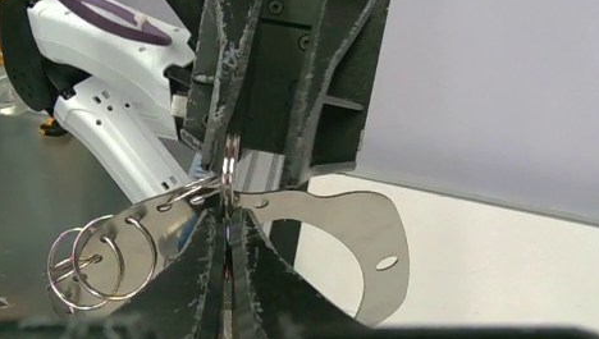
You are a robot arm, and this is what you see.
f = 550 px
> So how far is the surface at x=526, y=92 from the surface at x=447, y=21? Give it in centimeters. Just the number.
14.4
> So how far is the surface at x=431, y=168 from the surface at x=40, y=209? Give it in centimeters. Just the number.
54.8
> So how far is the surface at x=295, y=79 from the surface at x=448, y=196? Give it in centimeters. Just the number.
64.6
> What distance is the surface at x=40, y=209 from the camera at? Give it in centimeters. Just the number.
68.0
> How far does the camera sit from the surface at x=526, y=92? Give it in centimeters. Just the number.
71.8
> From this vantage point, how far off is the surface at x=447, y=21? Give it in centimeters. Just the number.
66.3
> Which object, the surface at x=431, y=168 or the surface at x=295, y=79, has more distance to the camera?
surface at x=431, y=168
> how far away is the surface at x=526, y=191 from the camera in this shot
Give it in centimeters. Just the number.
83.7
